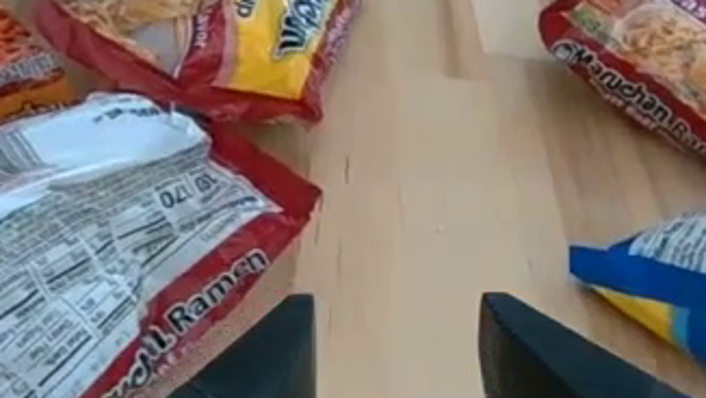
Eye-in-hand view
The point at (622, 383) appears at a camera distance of 7.5 cm.
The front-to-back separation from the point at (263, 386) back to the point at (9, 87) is 17.0 cm.
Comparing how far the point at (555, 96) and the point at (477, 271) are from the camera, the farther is the point at (555, 96).
